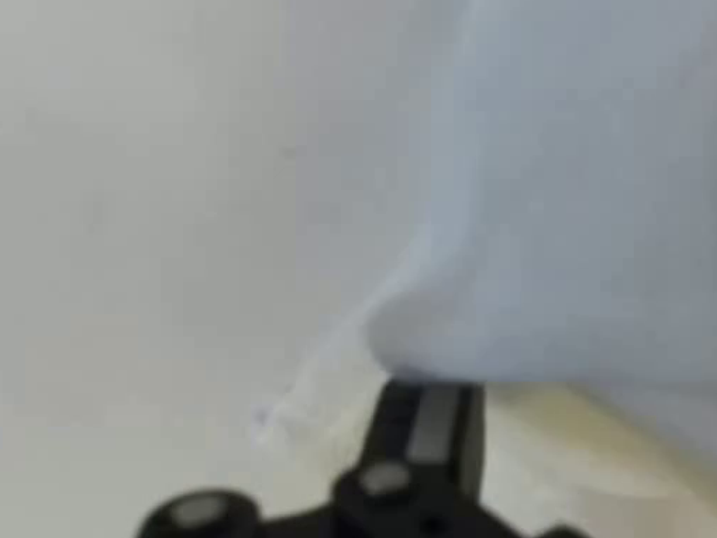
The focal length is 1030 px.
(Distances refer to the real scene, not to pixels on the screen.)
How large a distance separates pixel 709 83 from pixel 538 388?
5.3cm

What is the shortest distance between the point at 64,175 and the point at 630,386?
10.4cm

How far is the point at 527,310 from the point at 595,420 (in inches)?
0.86

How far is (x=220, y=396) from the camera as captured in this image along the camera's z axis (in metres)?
0.213

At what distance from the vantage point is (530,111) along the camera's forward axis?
0.156m

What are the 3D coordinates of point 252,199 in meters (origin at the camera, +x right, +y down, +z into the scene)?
(-0.018, -0.012, 0.191)

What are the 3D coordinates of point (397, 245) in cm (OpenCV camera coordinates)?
(0.8, -0.4, 19.3)

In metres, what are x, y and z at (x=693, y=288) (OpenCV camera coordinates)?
(0.048, 0.003, 0.142)

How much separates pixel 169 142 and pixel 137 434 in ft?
0.210

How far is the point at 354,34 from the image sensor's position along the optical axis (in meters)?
0.174

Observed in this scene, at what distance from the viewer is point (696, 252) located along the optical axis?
0.141 meters

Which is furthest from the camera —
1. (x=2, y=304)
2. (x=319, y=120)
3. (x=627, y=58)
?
(x=2, y=304)

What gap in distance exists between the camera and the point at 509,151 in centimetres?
15.8

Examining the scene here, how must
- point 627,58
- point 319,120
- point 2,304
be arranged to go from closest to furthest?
point 627,58 < point 319,120 < point 2,304

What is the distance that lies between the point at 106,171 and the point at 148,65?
0.070 feet

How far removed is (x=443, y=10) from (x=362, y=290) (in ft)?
0.183

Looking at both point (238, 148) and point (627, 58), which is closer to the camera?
point (627, 58)

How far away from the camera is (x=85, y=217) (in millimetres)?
195

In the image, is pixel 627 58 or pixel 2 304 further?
pixel 2 304

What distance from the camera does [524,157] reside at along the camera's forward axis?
0.156 m

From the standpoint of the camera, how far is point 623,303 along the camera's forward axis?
0.147 metres

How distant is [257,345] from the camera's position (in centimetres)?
20.6

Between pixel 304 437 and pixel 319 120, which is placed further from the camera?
pixel 304 437
